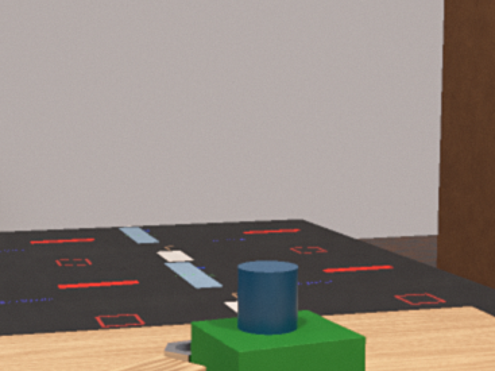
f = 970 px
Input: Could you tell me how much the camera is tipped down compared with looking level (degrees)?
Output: 6
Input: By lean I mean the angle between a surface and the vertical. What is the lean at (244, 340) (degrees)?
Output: 90
